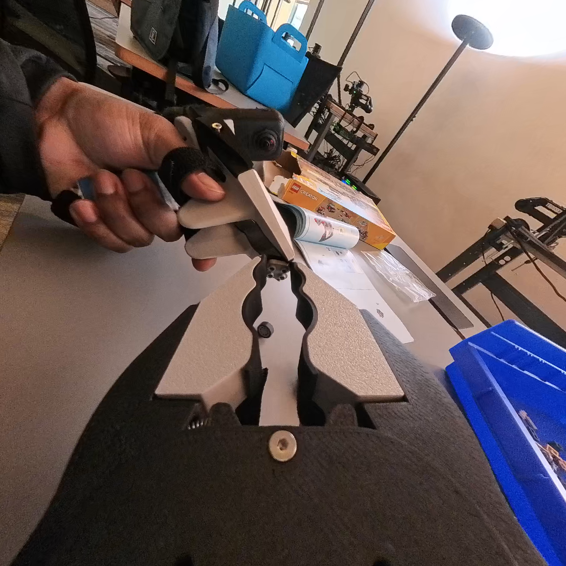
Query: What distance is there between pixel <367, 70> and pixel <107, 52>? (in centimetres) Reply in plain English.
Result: Between pixel <367, 70> and pixel <107, 52>, the distance is 339.3 cm.
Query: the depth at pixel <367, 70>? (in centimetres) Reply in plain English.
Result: In this image, the depth of pixel <367, 70> is roughly 319.1 cm.
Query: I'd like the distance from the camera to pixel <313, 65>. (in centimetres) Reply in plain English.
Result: From the viewpoint of this photo, pixel <313, 65> is 125.6 cm away.
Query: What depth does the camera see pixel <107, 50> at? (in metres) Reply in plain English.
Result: The camera sees pixel <107, 50> at a depth of 3.095 m.
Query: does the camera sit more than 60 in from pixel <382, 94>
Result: Yes.
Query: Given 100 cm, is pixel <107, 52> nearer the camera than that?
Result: No.
